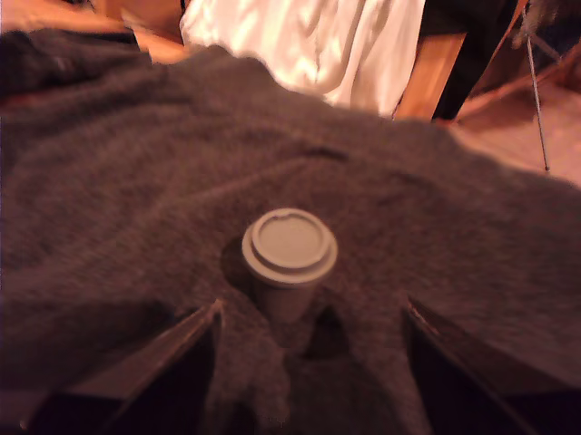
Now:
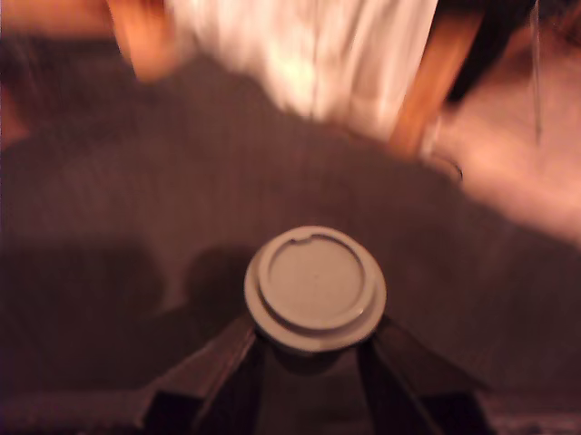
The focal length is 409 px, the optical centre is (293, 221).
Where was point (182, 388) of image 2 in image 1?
on the gripper
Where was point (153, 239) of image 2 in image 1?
[167, 185]
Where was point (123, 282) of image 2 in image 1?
[139, 215]
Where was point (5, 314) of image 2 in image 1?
[32, 239]
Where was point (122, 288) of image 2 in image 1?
[137, 220]
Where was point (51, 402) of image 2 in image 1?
on the gripper
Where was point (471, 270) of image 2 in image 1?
[464, 211]
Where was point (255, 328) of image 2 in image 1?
on the gripper
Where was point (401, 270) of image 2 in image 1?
[397, 210]
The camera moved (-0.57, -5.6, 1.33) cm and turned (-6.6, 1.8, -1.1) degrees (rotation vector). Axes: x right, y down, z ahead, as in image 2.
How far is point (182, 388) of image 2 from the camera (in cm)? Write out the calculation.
Same point in image 1: it moves with the camera, so can't triangulate
Depth ~ 7.7 cm
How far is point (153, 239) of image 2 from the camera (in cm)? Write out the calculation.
Same point in image 1: (167, 185)
Lens distortion: small
With the camera's turn undone = (167, 185) rotated by (6.6, -1.8, 1.1) degrees = (152, 134)
Parallax in y = 134 - 239 = -105 px
Pixels from centre = 134 - 221 = -87 px
Depth = (focal length * move down - pixels from centre * move ahead) / parallax = (409 * (-5.6) - (-87) * 1.33) / (-105) = (-2290.4 - (-115.71)) / (-105) = -2174.69 / (-105) = 20.7 cm
